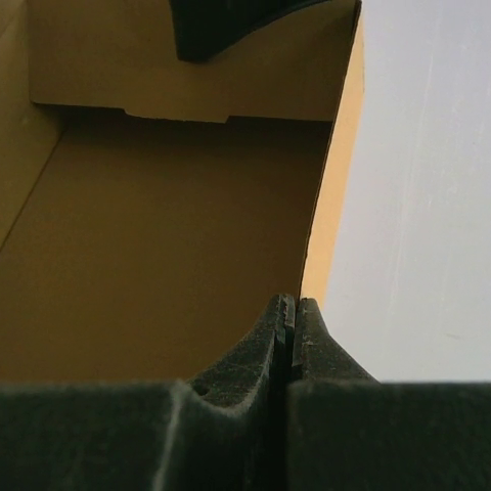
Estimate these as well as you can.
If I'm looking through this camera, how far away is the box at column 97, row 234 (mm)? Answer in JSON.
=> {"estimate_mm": 231}
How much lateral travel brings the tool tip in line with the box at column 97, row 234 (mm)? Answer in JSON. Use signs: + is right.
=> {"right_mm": -107}
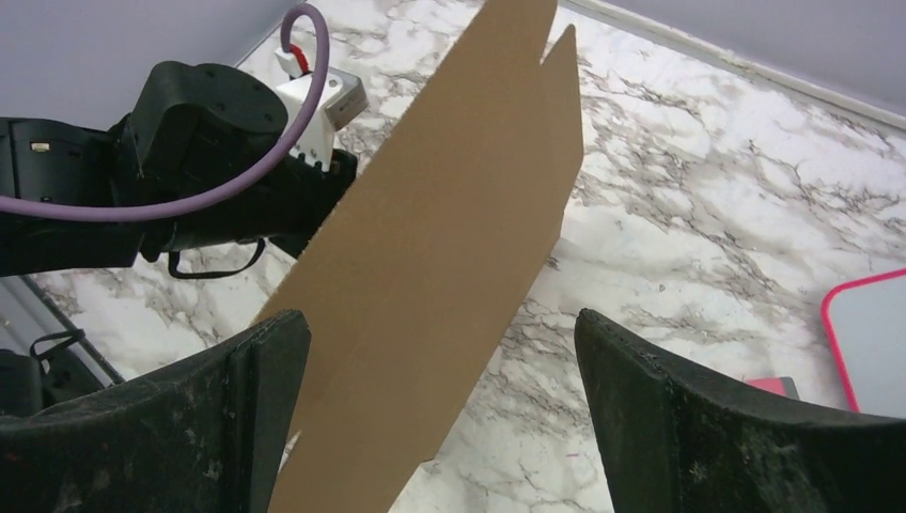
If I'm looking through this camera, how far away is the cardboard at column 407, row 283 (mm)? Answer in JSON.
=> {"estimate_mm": 261}
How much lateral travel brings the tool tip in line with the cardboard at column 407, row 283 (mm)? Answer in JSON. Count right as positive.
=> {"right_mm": -22}
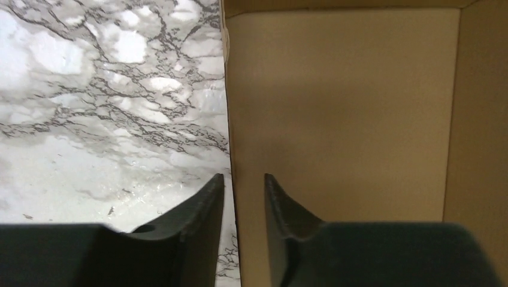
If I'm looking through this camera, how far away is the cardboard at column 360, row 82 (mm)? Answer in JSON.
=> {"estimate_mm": 194}
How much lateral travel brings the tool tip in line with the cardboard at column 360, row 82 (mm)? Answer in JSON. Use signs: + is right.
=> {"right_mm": 87}
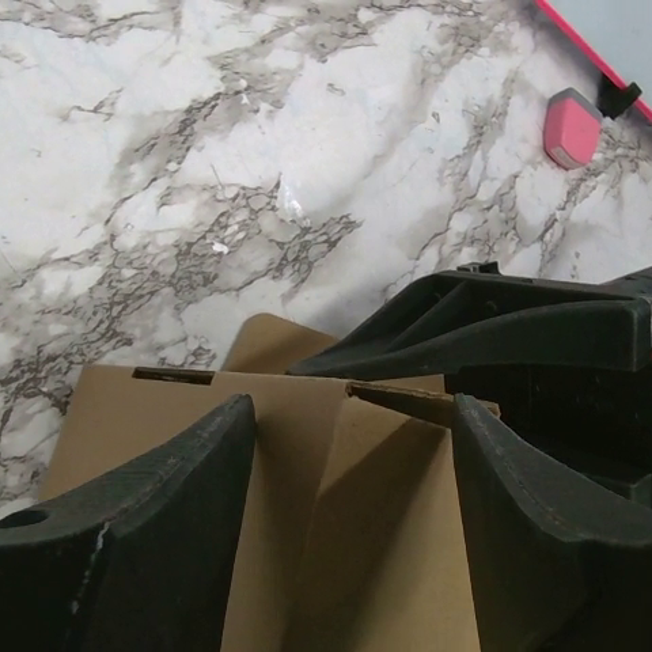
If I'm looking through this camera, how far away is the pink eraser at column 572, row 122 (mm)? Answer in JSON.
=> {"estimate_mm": 455}
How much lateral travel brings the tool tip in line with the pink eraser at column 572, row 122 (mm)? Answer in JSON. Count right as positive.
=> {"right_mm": 159}
